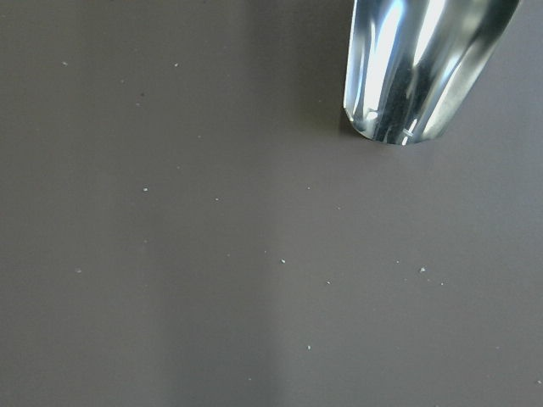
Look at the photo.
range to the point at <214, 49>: 28.6 cm.
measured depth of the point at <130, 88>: 29.3 cm.
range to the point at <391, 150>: 28.2 cm.
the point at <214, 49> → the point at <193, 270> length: 16.6 cm.
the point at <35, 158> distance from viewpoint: 30.3 cm.
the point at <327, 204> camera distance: 28.9 cm.
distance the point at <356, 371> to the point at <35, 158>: 29.6 cm.
